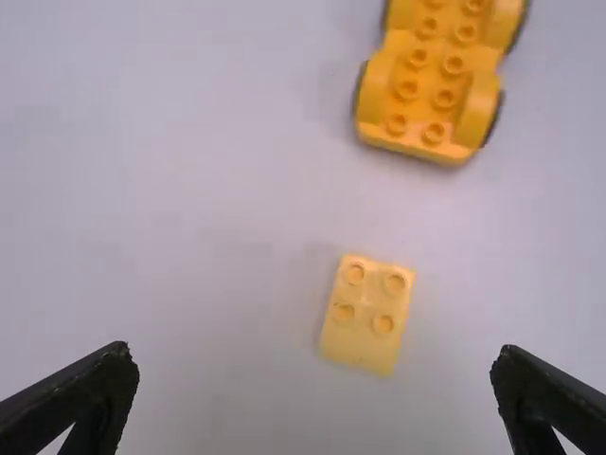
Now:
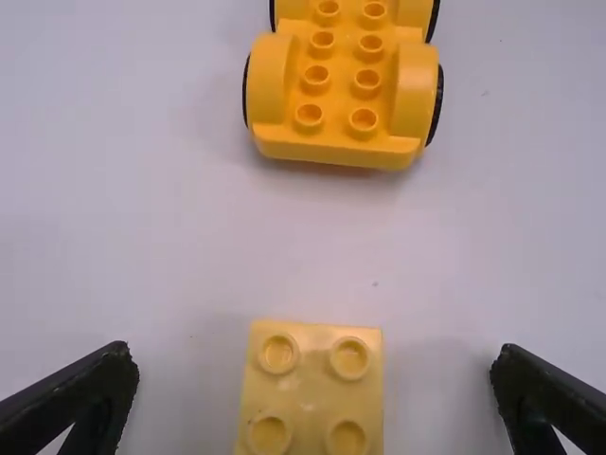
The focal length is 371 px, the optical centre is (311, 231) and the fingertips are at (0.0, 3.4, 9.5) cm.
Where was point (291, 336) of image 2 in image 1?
[364, 266]
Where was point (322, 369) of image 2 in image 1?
[378, 286]
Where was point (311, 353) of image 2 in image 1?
[373, 276]
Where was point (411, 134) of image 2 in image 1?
[467, 144]
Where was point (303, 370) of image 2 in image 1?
[367, 285]
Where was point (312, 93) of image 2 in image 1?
[403, 102]
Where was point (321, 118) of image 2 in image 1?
[405, 126]
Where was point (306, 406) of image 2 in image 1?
[366, 303]
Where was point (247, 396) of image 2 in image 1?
[336, 291]
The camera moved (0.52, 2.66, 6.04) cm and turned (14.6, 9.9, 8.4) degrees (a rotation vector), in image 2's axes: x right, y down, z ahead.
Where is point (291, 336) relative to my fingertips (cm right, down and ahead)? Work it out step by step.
Same point in image 1: (364, 266)
Lens distortion: small
Corrected for the turn = (364, 266) rotated by (-14.6, -9.9, -8.4) degrees = (313, 361)
Shift in y = 361 - 336 = 25 px
Pixels from centre = 361 - 231 = 130 px
Depth = (focal length * move down - pixels from centre * move ahead) / shift = (371 * 2.66 - 130 * 6.04) / 25 = (986.86 - 785.2) / 25 = 201.66 / 25 = 8.1 cm
Right of the camera = (x - centre x) * depth / focal length = (291 - 311) * 8.1 / 371 = -0.4 cm
Down from the camera = (y - centre y) * depth / focal length = (336 - 231) * 8.1 / 371 = 2.3 cm
Offset = (right, down, depth) - fingertips = (-0.4, 2.3, 8.1) - (0.0, 3.4, 9.5) = (-0.4, -1.1, -1.4) cm
If I closed now, would that point be between the fingertips? maybe
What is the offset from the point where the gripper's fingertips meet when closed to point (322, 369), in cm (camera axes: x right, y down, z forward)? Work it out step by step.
Same point in image 1: (378, 286)
Lens distortion: small
Corrected for the turn = (378, 286) rotated by (-14.6, -9.9, -8.4) degrees = (330, 380)
Shift in y = 380 - 369 = 11 px
Pixels from centre = 380 - 231 = 149 px
Depth = (focal length * move down - pixels from centre * move ahead) / shift = (371 * 2.66 - 149 * 6.04) / 11 = (986.86 - 899.96) / 11 = 86.9 / 11 = 7.9 cm
Right of the camera = (x - centre x) * depth / focal length = (322 - 311) * 7.9 / 371 = 0.2 cm
Down from the camera = (y - centre y) * depth / focal length = (369 - 231) * 7.9 / 371 = 2.9 cm
Offset = (right, down, depth) - fingertips = (0.2, 2.9, 7.9) - (0.0, 3.4, 9.5) = (0.2, -0.5, -1.6) cm
If I closed now, would that point be between the fingertips? maybe
